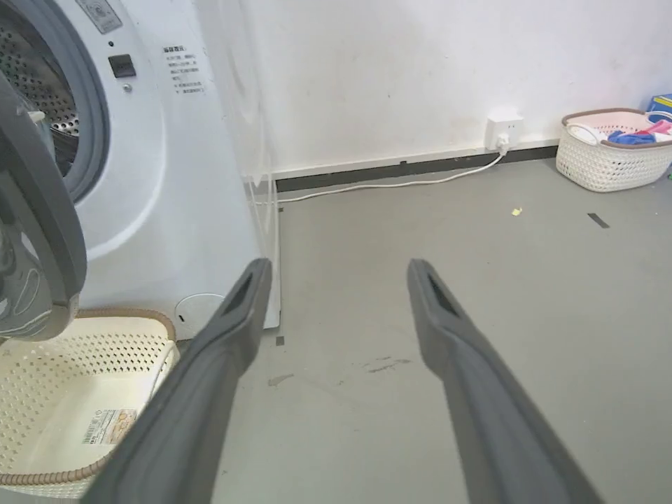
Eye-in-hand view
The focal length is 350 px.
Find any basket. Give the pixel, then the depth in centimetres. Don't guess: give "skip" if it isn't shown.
(59,392), 57.5 centimeters
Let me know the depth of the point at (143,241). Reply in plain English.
From the lens, the point at (143,241) is about 47.9 centimeters away.
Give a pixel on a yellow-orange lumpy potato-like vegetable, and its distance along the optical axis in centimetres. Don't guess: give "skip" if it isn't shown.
skip
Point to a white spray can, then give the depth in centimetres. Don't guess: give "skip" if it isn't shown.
skip
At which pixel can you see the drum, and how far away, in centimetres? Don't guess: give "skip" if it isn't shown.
(17,57), 35.0 centimeters
